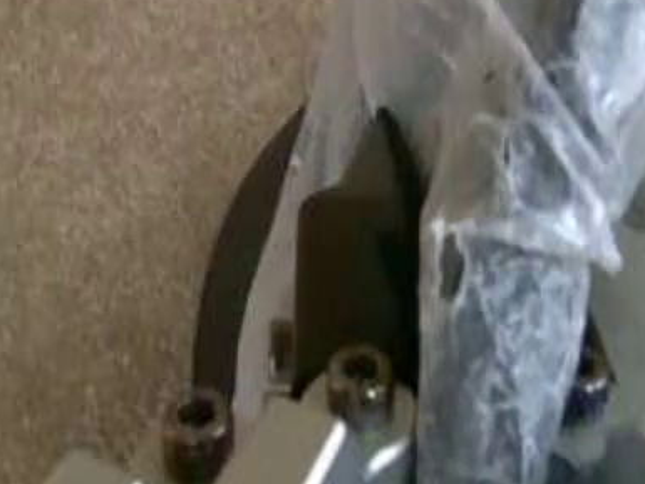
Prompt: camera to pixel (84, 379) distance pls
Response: Close to 0.340 meters.

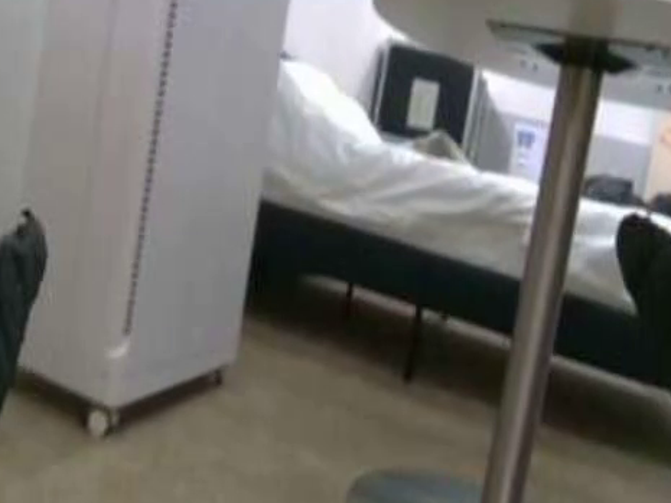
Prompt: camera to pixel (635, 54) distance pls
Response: Close to 1.087 meters.

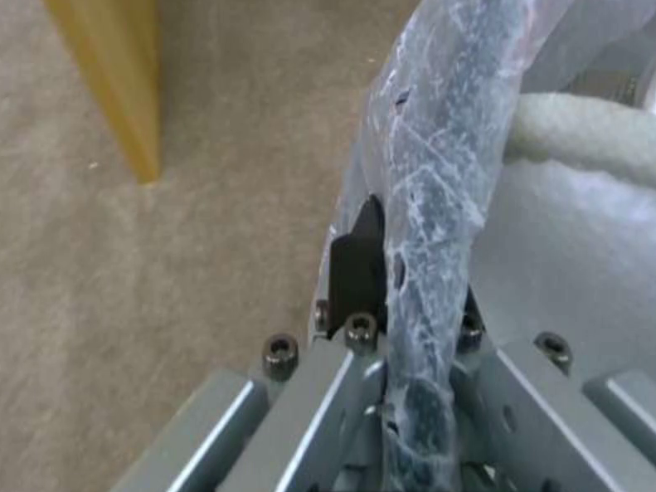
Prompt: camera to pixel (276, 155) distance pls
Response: Close to 0.494 meters.

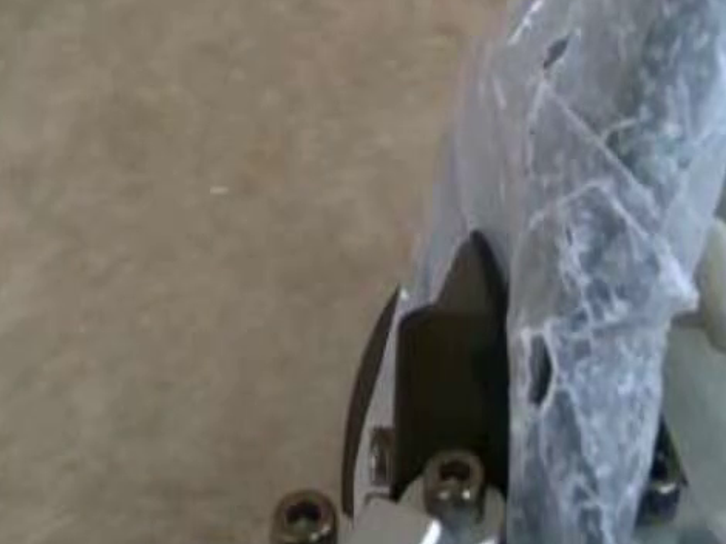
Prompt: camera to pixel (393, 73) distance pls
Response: Close to 0.477 meters.

